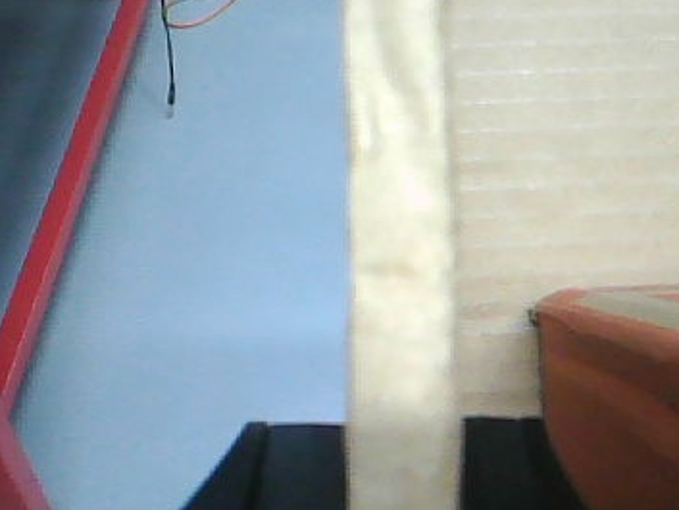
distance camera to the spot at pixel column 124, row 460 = 43.9 in
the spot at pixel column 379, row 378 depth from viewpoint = 3.5 in
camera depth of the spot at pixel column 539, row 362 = 9.7 in
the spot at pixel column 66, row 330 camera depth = 46.0 in
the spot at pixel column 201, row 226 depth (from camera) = 48.5 in
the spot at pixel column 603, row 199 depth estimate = 10.5 in
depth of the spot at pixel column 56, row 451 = 44.3 in
